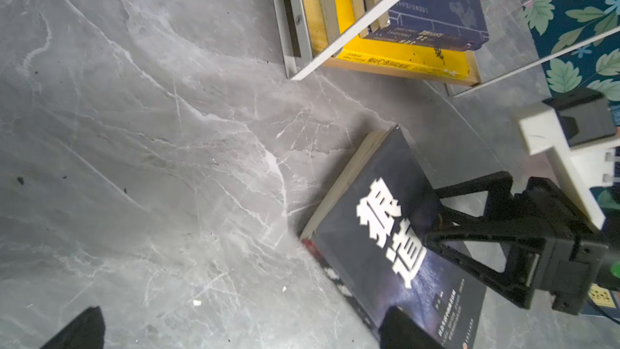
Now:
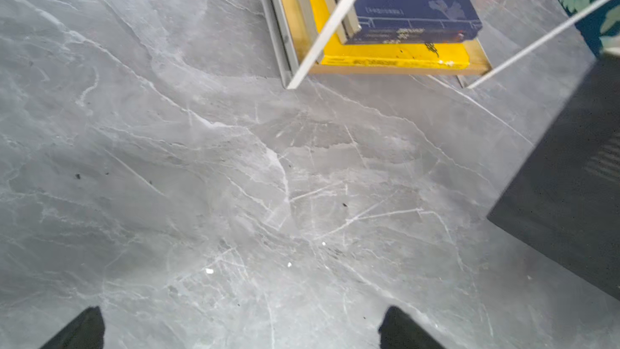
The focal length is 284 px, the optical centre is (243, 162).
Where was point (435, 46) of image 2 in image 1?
[442, 52]
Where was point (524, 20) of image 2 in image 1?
[500, 32]
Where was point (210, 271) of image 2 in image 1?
[197, 303]
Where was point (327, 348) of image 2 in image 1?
out of view
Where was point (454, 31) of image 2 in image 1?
[465, 40]
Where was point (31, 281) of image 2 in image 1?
out of view
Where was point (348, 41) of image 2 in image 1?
[368, 35]
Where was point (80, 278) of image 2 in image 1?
[25, 325]
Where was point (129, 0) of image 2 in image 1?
out of view
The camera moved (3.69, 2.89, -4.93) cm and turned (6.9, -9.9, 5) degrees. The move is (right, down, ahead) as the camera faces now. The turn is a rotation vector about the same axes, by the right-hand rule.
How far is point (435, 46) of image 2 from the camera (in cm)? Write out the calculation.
Same point in image 1: (442, 52)
Lens distortion: small, but non-square pixels can throw off triangulation
Estimated depth: about 33.0 cm
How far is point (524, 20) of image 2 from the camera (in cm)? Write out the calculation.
Same point in image 1: (500, 32)
Lens distortion: small, but non-square pixels can throw off triangulation
Estimated depth: about 52.3 cm
